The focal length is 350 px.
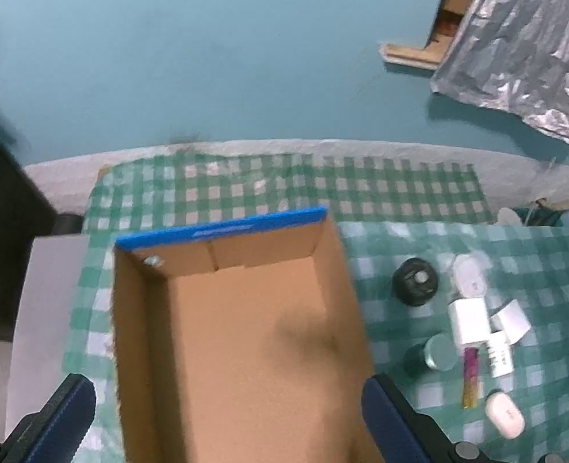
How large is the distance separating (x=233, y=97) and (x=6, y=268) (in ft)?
2.576

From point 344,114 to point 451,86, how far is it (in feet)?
0.958

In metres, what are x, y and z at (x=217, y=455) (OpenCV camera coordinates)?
(-0.067, 0.246, 0.328)

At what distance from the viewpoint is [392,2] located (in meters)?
0.591

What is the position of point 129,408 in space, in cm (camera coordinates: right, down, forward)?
(-13.9, 16.0, 27.1)

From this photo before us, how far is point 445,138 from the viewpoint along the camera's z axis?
0.953 meters

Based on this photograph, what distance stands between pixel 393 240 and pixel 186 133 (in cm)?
63.4

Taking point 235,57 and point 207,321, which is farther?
point 235,57

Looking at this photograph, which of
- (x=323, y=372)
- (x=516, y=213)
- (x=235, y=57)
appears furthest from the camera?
(x=516, y=213)

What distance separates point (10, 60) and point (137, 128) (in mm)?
389

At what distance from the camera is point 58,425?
0.229ft

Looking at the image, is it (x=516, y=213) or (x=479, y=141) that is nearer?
(x=479, y=141)

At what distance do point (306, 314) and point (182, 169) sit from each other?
653mm

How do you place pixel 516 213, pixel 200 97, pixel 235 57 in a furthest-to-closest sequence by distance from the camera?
1. pixel 516 213
2. pixel 200 97
3. pixel 235 57

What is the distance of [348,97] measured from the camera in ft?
2.702

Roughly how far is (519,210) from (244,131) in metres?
1.128

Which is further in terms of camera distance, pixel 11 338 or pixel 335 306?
pixel 11 338

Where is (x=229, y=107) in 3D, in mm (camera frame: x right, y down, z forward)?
(-126, -308, 827)

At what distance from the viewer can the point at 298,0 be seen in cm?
59.0

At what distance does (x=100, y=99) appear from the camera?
0.734 metres

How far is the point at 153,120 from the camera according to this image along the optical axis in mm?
828

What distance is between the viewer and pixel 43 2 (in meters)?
0.470

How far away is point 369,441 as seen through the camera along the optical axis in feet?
0.976
